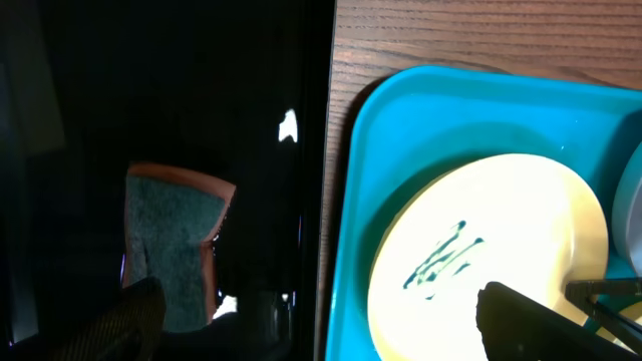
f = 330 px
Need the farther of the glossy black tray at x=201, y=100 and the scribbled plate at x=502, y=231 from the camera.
scribbled plate
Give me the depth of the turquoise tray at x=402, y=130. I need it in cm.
21.2
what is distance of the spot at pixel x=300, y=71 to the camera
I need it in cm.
19.2
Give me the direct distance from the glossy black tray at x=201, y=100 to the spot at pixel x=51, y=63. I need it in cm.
7.7
